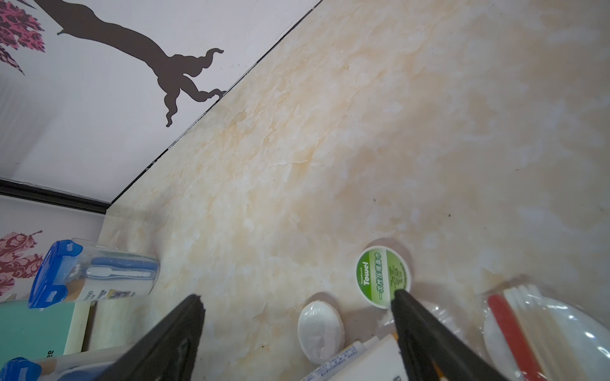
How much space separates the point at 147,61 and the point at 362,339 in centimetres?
58.3

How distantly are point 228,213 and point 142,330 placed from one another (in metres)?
0.257

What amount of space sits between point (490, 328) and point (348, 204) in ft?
0.449

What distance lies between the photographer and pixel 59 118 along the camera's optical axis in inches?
19.79

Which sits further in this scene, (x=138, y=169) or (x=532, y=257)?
(x=138, y=169)

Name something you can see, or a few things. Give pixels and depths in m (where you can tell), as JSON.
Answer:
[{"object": "green-topped round tub", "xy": [382, 277], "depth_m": 0.190}, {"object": "clear-wrapped packet", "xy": [527, 332]}]

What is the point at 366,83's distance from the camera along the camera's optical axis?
0.276 meters

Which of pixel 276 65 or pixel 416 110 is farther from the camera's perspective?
pixel 276 65

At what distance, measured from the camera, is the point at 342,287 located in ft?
0.686

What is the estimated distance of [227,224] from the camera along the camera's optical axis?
342 mm

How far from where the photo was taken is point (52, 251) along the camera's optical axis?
0.320 metres

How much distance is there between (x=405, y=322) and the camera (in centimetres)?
8.6

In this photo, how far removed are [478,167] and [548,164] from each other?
0.127 ft

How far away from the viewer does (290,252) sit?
258mm

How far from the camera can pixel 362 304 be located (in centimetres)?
19.5

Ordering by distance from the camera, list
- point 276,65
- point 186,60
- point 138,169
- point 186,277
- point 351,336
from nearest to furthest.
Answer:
point 351,336, point 186,277, point 276,65, point 186,60, point 138,169

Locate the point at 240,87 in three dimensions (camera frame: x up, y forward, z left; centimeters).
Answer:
(19.8, 47.3, 12.4)

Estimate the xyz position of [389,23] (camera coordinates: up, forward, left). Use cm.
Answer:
(20.2, 28.8, -12.5)
